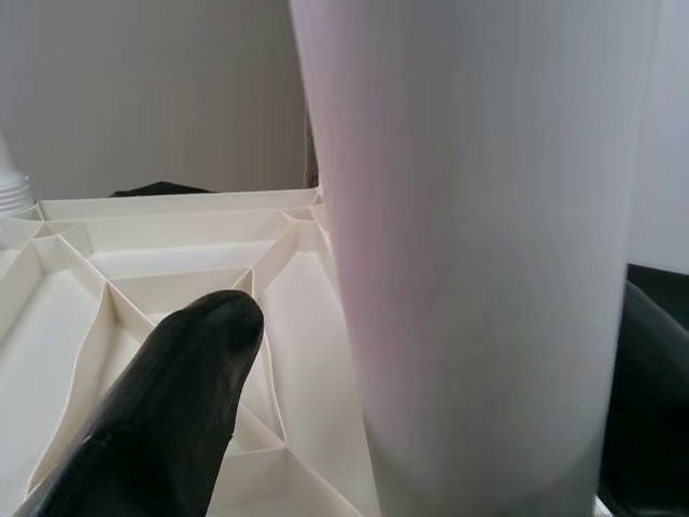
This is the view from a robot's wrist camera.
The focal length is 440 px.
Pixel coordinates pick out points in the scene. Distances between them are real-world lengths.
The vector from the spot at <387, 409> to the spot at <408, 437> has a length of 0.5 centimeters.
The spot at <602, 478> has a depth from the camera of 6.5 centimeters.
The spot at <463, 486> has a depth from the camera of 6.0 centimeters.
